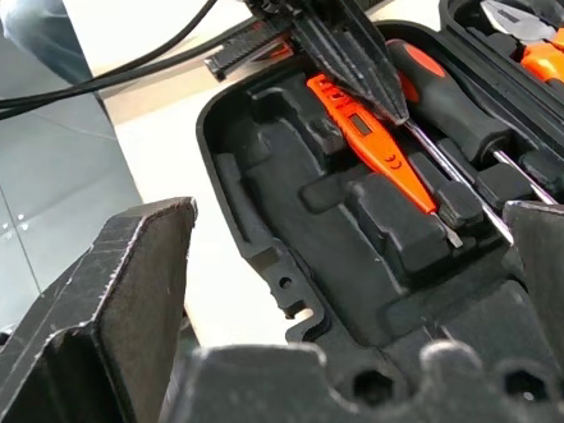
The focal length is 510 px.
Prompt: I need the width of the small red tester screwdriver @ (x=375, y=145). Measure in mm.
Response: 18 mm

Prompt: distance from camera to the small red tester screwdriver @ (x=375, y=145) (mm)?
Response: 240 mm

